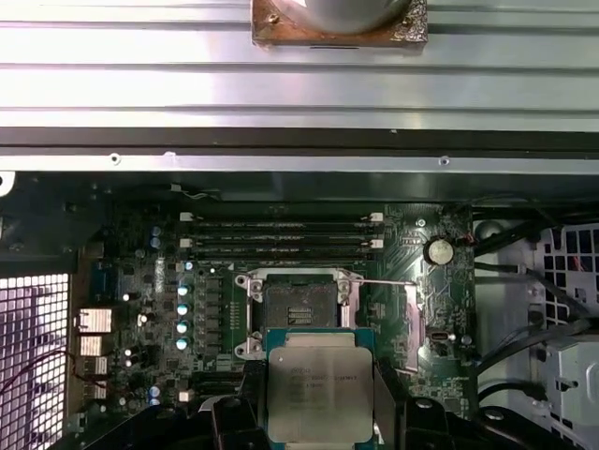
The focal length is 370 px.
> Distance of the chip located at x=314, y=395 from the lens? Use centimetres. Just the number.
14.9
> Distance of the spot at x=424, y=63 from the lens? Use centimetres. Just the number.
33.3
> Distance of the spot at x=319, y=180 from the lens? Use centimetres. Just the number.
22.9
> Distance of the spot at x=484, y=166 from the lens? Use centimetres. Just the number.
15.5
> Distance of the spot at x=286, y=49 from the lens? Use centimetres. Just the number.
33.2
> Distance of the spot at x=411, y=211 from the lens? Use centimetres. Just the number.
30.4
